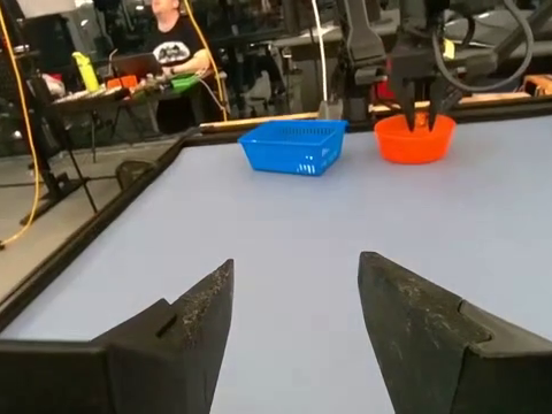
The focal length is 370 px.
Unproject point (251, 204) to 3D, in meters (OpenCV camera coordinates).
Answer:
(-0.036, -0.004, 0.531)

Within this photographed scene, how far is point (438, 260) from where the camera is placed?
0.371 meters

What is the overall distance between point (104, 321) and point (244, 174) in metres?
0.341

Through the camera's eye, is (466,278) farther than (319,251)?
No

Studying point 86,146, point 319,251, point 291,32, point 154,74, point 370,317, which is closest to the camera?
point 370,317

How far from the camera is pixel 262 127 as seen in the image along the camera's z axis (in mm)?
683

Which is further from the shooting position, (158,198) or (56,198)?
(56,198)

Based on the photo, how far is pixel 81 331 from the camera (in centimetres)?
34.5

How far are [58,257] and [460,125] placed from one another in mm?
680

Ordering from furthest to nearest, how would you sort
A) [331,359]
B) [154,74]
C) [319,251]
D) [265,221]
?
[154,74]
[265,221]
[319,251]
[331,359]

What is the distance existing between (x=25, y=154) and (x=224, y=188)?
4.025 m

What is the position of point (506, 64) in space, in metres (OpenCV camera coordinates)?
(0.515, -0.318, 0.855)

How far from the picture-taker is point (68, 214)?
245.5 centimetres

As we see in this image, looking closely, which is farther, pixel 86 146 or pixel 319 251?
pixel 86 146

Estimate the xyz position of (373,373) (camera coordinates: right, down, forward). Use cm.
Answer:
(7.0, 12.1, 27.2)

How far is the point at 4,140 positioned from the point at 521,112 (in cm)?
438.5

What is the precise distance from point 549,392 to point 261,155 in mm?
585

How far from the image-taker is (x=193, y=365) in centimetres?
6.5

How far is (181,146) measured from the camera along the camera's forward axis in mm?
785

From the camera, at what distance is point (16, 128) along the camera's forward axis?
2126 mm

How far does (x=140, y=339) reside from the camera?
59 mm

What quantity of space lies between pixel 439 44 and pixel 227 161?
38.5 centimetres

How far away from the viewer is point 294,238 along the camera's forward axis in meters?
0.439
